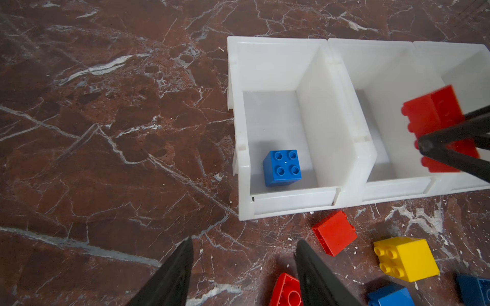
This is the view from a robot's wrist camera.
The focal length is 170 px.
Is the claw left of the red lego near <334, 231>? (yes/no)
Yes.

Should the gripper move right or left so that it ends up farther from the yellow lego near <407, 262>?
Left.

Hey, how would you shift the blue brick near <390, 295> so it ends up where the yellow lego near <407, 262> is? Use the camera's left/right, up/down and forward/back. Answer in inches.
Right 0.6 inches / up 1.4 inches / back 0.1 inches.

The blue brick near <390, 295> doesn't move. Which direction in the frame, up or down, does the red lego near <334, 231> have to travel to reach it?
Down.

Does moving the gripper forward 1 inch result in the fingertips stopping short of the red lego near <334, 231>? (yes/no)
Yes.

